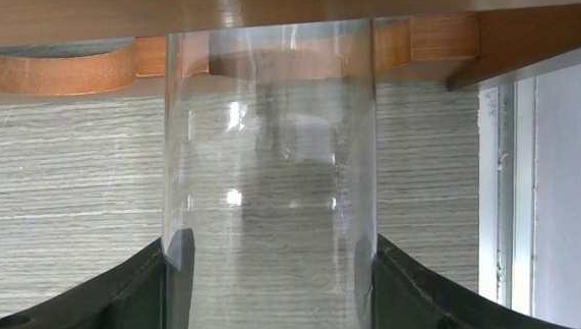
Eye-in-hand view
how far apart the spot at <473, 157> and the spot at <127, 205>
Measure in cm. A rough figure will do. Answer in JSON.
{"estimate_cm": 16}
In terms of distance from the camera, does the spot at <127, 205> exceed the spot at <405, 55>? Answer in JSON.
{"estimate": true}
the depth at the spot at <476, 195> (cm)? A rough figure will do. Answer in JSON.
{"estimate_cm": 19}
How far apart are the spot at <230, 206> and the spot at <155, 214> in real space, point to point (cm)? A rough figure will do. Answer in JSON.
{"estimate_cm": 11}
